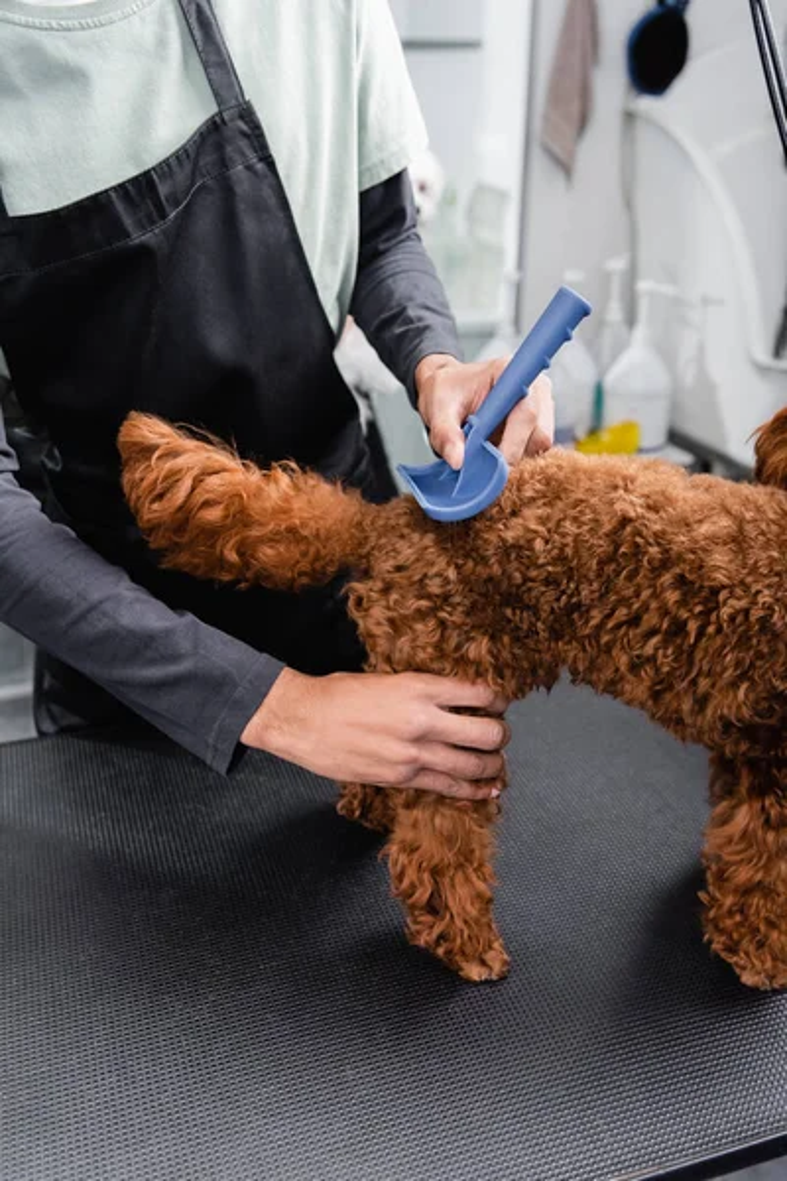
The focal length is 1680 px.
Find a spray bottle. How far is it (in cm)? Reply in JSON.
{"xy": [610, 331], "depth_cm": 225.0}
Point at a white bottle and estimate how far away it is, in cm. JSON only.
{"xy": [573, 382], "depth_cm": 217.9}
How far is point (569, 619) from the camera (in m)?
1.049
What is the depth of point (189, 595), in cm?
128.9
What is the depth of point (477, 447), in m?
1.064
